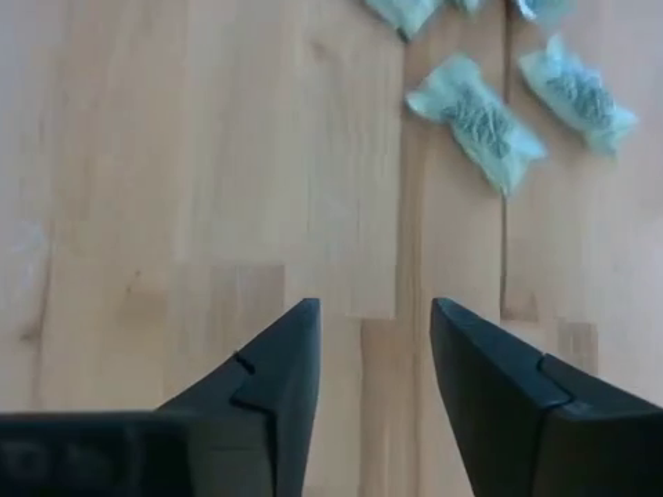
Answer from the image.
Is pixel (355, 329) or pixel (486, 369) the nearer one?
Pixel (486, 369).
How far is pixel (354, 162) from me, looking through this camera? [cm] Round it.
Roughly 18 cm.
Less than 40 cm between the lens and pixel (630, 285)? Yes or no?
Yes.
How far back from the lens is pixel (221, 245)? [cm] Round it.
Roughly 17 cm.
